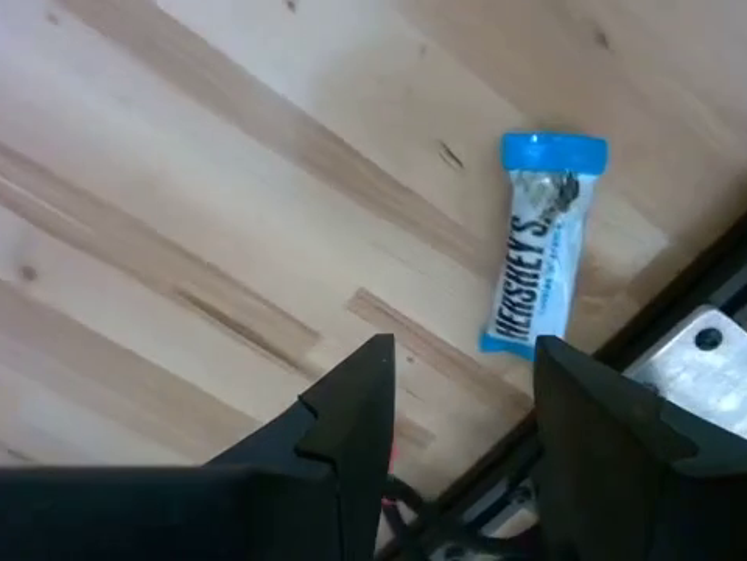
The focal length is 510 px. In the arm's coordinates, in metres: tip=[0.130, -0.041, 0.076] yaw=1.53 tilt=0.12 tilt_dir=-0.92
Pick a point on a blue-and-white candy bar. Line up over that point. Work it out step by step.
Blue-and-white candy bar: at (540, 246)
Where the gripper would land: (479, 227)
Error right in the picture ≈ 0.021 m
Error up in the picture ≈ -0.001 m
Picture right, in the arm's axes = (cos(yaw), sin(yaw)) = (cos(1.53), sin(1.53)) = (0.041, 0.999)
Picture up, in the arm's axes = (-sin(yaw), cos(yaw)) = (-0.999, 0.041)
Move = error right * picture right + error up * picture up = 0.021 * (0.041, 0.999) + (-0.001) * (-0.999, 0.041) = (0.002, 0.021) m
Target = tip + move = (0.130, -0.041) + (0.002, 0.021) = (0.132, -0.020) m
Distance to move = sqrt(0.002^2 + 0.021^2) = 0.021 m
Already lined up (within 0.02 m)? 0.021 >= 0.02, so no
